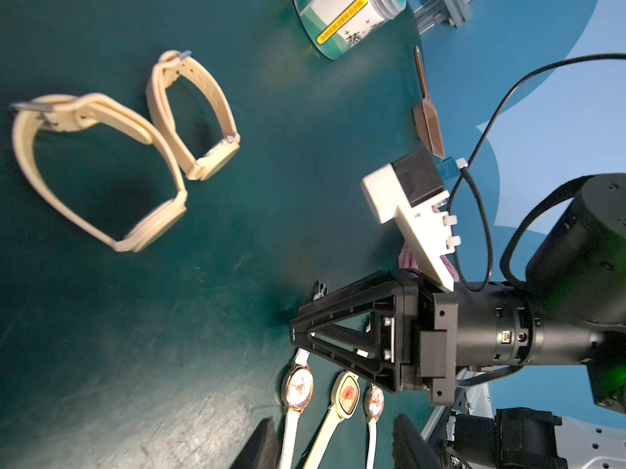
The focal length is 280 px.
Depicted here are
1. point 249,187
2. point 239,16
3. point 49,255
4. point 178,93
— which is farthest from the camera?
point 239,16

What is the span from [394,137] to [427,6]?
38.2 cm

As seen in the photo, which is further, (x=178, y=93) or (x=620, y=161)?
(x=620, y=161)

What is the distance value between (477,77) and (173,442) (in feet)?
2.449

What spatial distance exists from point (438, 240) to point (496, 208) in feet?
1.791

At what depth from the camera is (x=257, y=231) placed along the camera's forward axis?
0.215 metres

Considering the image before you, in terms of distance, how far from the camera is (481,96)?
1.962 ft

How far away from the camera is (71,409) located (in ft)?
0.406

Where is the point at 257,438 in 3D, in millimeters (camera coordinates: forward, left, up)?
(75, 15, -53)

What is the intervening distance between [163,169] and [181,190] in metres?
0.038

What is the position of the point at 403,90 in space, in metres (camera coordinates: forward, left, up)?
(0.501, -0.160, 0.231)

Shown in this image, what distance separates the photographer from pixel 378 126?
1.318ft

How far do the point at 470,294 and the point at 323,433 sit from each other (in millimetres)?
157

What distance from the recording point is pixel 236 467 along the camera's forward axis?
0.214 ft

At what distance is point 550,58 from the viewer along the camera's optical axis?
1.710 ft

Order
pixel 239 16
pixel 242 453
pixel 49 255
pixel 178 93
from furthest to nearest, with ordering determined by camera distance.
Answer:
pixel 239 16 > pixel 178 93 > pixel 49 255 > pixel 242 453

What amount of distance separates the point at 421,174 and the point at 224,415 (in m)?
0.178

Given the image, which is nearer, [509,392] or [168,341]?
[168,341]

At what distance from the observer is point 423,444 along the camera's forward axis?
0.241 feet

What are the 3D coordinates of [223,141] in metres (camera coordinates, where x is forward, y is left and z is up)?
(0.170, 0.050, 0.048)

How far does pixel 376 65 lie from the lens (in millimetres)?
432

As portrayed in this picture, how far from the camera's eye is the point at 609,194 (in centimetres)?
13.5

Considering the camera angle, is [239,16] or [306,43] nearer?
[239,16]
